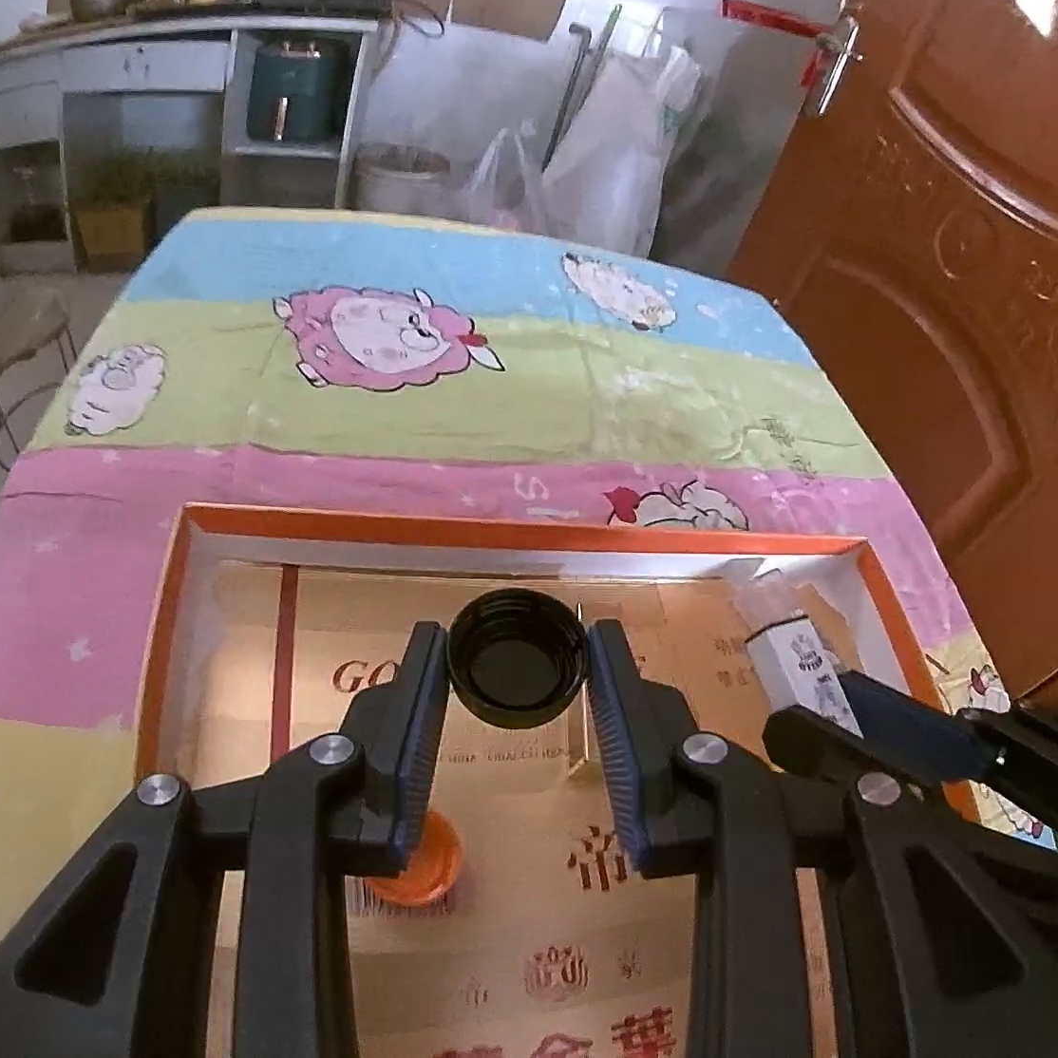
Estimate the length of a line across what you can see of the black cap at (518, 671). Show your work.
Real span ≈ 3.2 cm
Edges: (518, 587), (518, 730)
Apparent span = 730 - 587 = 143 px
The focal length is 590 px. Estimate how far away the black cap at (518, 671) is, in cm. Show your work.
Distance from the camera = focal length × real span / apparent span = 590 × 3.2 / 143 = 13.2 cm
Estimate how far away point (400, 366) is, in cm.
30.1
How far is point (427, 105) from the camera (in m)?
1.510
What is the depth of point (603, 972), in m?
0.131
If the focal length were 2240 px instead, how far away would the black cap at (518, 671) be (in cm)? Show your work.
Distance from the camera = focal length × real span / apparent span = 2240 × 3.2 / 143 = 50.1 cm
